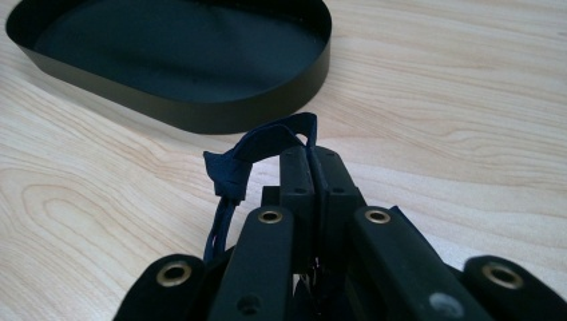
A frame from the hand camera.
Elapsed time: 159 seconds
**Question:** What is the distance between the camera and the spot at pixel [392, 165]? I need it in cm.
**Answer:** 17 cm.

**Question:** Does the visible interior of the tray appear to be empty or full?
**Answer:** It appears empty.

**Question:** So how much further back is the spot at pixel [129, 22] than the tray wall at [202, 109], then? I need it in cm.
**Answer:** 11 cm.

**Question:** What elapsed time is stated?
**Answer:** The stated elapsed time is 159 seconds.

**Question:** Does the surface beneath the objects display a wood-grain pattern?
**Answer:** Yes, it does.

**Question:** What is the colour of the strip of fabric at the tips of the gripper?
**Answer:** Dark blue.

